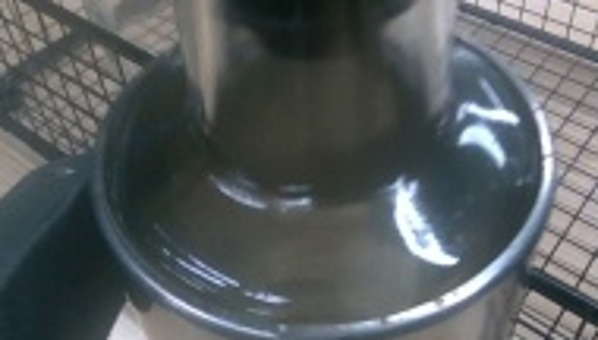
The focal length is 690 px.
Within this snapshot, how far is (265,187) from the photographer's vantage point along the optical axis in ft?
0.27

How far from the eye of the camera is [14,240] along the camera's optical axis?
0.07 metres

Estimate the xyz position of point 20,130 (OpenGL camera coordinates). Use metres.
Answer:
(-0.124, 0.018, -0.307)

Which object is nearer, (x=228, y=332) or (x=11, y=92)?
(x=228, y=332)

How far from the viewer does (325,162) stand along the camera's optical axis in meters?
0.08

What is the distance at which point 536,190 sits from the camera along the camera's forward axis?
8.4cm

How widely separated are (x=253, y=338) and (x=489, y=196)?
0.109ft

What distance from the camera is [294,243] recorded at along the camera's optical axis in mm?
83

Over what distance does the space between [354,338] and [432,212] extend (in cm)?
1.8

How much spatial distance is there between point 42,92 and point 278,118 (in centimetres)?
21.2

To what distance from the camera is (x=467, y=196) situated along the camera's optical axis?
0.09 meters

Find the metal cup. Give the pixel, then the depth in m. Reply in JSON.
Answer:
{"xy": [325, 288], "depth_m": 0.079}

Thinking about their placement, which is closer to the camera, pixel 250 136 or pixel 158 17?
pixel 250 136

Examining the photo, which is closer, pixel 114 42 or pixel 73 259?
pixel 73 259

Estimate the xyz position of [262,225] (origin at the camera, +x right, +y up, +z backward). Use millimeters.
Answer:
(-4, -6, -77)

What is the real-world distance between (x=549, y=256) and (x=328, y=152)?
198 mm

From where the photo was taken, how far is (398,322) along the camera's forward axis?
76 mm

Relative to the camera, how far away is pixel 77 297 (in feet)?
0.27
